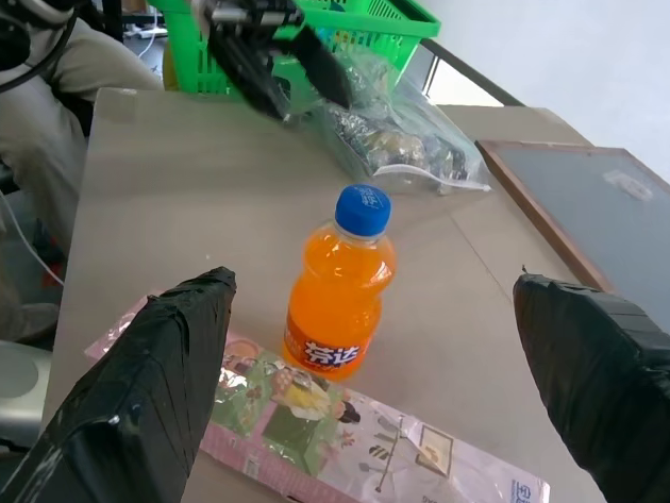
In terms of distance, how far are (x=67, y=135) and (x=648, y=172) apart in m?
1.078

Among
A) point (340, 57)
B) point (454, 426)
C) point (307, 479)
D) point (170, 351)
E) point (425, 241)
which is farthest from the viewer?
point (340, 57)

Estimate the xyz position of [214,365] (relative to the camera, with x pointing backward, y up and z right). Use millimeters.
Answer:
(-88, -24, -25)

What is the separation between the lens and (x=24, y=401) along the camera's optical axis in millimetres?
382

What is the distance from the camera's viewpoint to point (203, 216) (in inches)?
15.73

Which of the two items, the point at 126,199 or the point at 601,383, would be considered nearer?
the point at 601,383

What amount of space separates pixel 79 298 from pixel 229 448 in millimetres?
177

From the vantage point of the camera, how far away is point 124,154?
448 millimetres

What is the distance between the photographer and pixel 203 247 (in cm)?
37.2

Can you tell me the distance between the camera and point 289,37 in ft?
1.301

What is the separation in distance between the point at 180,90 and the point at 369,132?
293 mm

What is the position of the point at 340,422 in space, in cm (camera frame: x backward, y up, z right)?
(-23.5, -9.7, 0.4)

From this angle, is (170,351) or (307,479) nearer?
(170,351)

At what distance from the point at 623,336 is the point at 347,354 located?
0.684ft

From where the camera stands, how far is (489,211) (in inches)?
19.18

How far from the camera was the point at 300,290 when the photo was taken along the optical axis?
0.256m

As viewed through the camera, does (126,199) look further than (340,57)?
No

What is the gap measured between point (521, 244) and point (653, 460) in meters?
0.426

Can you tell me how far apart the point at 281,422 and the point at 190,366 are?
174 millimetres

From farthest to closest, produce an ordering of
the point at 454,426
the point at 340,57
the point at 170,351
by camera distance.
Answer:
1. the point at 340,57
2. the point at 454,426
3. the point at 170,351

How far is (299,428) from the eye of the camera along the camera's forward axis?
231 millimetres

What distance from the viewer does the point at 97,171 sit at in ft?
1.384

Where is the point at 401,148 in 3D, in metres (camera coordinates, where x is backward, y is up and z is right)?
(-0.432, 0.106, 0.069)
